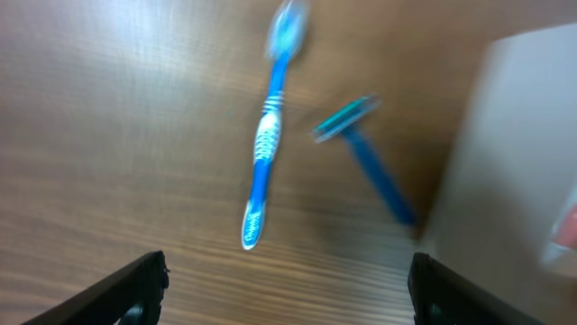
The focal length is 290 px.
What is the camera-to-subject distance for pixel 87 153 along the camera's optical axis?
0.806 ft

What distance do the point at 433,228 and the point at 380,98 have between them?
135 millimetres

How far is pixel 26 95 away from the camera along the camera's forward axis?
0.766ft

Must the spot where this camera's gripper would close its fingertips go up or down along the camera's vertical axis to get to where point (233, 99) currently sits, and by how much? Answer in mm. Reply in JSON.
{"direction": "up", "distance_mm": 86}

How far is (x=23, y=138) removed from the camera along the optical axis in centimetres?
24.1

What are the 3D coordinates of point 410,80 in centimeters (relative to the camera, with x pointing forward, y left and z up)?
(24.7, -10.3, 7.0)

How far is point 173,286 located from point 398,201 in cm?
22.6

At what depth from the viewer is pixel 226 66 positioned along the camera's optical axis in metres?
0.237

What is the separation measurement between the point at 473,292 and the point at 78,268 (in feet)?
1.045

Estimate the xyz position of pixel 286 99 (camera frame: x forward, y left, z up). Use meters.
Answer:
(0.245, 0.003, 0.053)

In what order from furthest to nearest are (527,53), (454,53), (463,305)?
(454,53) > (527,53) > (463,305)

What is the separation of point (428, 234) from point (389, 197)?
56mm

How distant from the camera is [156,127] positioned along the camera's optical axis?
0.244m

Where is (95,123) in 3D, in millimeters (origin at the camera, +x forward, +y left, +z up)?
(241, 161, 33)

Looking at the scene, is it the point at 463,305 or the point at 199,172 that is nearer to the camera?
the point at 463,305

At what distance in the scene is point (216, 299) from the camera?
0.283 meters

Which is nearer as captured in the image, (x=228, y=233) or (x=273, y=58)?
(x=273, y=58)

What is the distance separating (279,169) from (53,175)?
0.193m

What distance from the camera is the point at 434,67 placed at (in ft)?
0.807

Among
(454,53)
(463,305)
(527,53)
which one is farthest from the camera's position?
(454,53)

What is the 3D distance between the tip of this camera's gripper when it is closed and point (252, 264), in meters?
0.195

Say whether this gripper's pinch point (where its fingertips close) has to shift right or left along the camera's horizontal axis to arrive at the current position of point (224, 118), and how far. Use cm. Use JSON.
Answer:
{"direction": "left", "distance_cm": 5.4}

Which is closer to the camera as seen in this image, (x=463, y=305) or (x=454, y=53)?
(x=463, y=305)

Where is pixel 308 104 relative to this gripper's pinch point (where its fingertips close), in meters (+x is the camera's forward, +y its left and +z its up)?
(0.152, -0.017, 0.083)

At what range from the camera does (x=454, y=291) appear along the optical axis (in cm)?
7.0

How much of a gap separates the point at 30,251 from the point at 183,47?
9.05 inches

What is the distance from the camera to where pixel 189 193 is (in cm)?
25.8
